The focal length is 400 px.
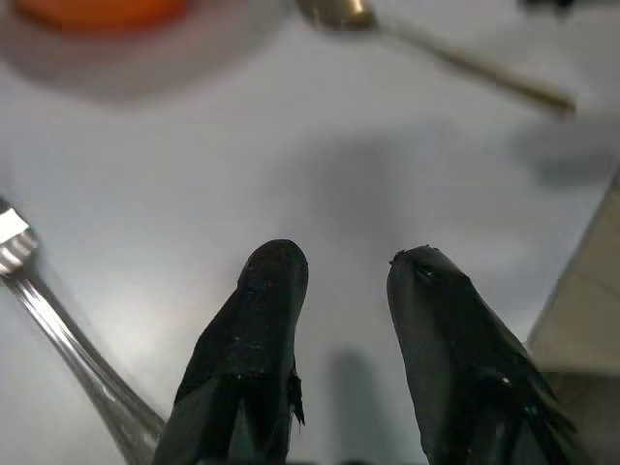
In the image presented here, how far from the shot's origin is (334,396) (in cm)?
13.1

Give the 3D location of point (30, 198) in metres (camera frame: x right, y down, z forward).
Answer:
(-0.126, -0.015, 0.176)

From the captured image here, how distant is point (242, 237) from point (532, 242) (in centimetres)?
12.1

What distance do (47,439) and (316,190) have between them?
0.432 feet

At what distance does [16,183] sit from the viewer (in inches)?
7.08

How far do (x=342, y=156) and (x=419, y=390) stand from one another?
132 millimetres

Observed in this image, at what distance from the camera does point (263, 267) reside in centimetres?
8.0

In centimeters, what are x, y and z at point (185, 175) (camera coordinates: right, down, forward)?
(-5.9, -2.6, 18.3)

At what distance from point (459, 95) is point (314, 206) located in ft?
0.347

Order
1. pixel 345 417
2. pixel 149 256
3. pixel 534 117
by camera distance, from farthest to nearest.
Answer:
1. pixel 534 117
2. pixel 149 256
3. pixel 345 417

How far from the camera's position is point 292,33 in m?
0.238

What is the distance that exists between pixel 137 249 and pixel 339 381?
9.7 cm

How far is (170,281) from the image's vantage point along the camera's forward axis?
155 mm

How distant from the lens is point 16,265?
158mm

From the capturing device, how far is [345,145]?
192mm

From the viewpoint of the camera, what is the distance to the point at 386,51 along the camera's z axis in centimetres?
22.8

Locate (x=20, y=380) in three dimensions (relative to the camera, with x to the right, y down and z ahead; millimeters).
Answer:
(-101, 51, 135)

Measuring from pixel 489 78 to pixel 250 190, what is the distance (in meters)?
0.145

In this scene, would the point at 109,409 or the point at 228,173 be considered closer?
the point at 109,409

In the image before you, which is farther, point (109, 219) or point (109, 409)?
point (109, 219)

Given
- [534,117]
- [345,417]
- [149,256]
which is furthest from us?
[534,117]

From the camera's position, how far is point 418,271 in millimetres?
82

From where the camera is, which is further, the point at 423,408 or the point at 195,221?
the point at 195,221
